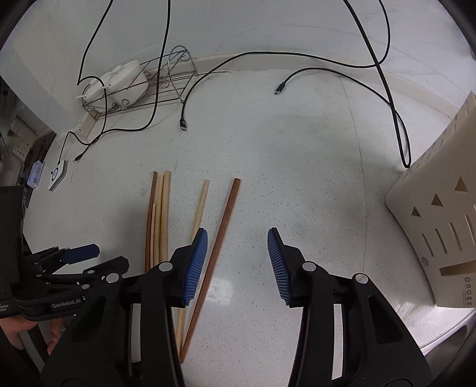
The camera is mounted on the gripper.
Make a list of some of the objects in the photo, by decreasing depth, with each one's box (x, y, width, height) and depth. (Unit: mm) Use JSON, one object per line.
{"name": "metal wire rack", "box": [82, 45, 116, 75], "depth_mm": 347}
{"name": "white ceramic bowl", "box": [83, 72, 32, 41], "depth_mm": 295}
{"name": "white ceramic bowl", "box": [108, 61, 41, 46], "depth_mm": 277}
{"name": "light wooden chopstick", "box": [176, 180, 33, 175], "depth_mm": 169}

